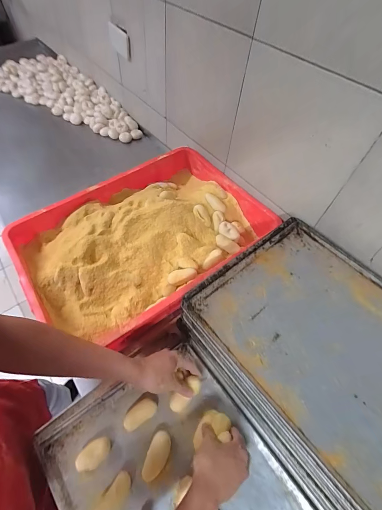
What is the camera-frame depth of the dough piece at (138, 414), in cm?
50.2
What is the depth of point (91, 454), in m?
0.464
